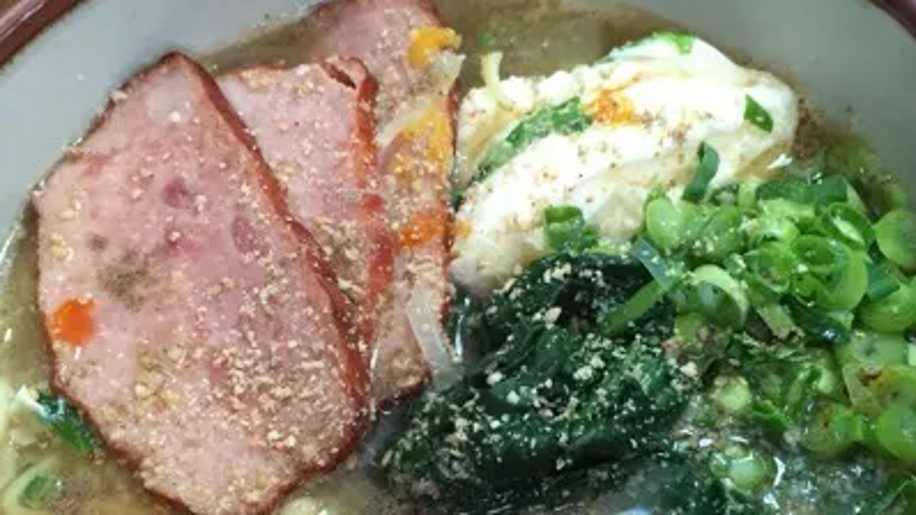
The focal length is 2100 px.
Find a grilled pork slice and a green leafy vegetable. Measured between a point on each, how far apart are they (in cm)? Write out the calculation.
Grilled pork slice: at (192, 304), depth ≈ 35.1 cm
Green leafy vegetable: at (544, 396), depth ≈ 32.8 cm
Gap across the image ≈ 6.0 cm
Depth gap = 35.1 - 32.8 = 2.3 cm
Straight-line distance = √(gap across the image² + depth gap²) = √(6.0² + 2.3²) = 6.4 cm
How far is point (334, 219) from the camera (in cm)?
36.1
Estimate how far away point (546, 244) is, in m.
0.349
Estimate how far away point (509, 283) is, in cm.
34.9
